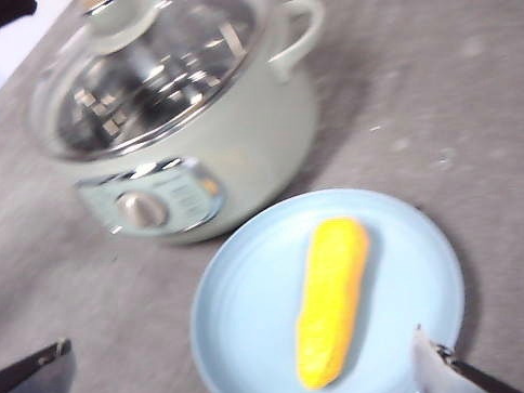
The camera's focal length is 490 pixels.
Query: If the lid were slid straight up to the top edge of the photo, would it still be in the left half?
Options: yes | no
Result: yes
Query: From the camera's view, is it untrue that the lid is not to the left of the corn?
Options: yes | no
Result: yes
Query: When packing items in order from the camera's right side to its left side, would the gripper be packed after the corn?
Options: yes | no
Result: yes
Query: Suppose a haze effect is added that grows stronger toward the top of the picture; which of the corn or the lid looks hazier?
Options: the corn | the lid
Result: the lid
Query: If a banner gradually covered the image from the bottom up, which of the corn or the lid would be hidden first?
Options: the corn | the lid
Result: the corn
